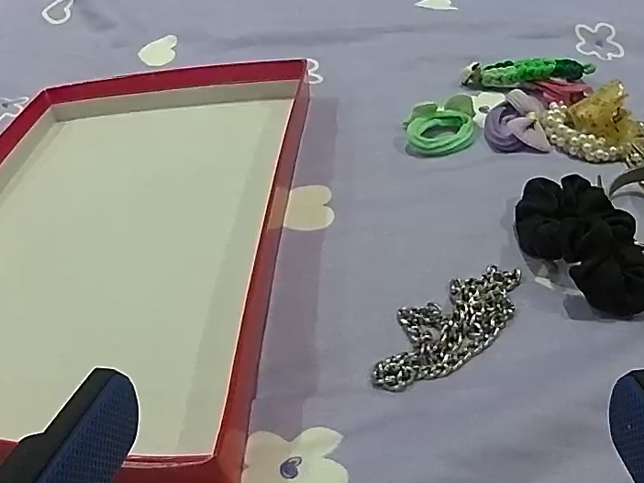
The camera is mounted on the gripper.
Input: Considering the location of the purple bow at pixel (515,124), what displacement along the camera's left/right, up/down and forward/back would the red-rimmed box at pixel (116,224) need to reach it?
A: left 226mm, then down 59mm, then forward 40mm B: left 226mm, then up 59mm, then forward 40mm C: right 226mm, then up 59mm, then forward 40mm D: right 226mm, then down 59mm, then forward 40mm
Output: C: right 226mm, then up 59mm, then forward 40mm
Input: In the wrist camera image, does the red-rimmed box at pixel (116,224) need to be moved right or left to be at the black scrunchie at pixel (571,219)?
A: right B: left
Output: A: right
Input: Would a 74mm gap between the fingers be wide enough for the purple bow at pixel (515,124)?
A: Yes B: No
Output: A: Yes
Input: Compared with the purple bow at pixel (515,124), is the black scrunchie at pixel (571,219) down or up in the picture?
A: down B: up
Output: A: down
